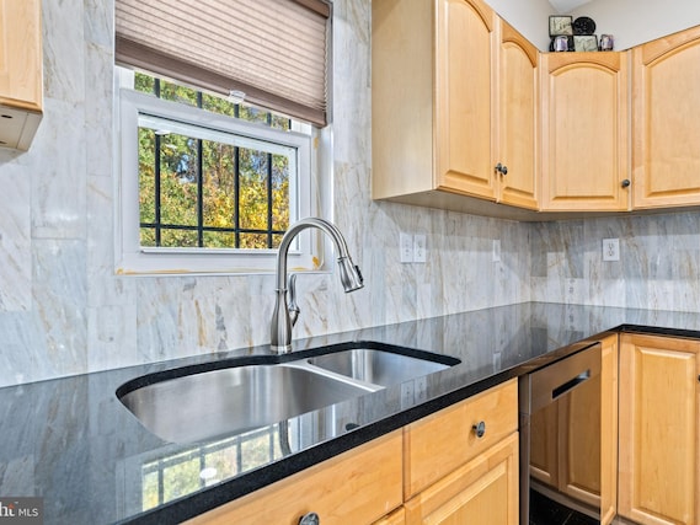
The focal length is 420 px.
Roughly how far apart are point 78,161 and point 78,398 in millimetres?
522

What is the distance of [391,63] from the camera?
59.5 inches

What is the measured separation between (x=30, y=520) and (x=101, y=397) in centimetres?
42

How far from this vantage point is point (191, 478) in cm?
49

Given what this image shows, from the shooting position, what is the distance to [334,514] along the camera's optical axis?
639mm

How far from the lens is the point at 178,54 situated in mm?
1146

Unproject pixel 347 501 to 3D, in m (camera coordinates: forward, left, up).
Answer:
(0.66, 0.00, -0.38)

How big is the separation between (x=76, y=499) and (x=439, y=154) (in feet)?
4.12

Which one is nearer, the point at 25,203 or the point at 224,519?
the point at 224,519

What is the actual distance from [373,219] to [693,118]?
138 centimetres

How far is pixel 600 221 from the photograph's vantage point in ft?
7.26

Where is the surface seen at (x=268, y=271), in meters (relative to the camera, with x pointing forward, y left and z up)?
(1.34, 0.26, -0.03)

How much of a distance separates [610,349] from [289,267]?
4.09 feet

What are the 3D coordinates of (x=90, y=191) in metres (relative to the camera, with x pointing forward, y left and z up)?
(0.97, 0.60, 0.16)

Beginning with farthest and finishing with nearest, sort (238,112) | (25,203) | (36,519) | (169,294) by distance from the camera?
(238,112)
(169,294)
(25,203)
(36,519)

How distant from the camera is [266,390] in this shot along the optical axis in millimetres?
1110

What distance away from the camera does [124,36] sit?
3.44 feet

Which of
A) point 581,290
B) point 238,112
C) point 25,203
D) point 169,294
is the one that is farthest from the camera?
point 581,290

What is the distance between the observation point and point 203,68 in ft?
3.91

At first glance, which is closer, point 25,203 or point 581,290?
point 25,203

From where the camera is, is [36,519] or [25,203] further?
[25,203]

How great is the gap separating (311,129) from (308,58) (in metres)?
0.24

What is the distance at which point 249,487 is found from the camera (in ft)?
1.70
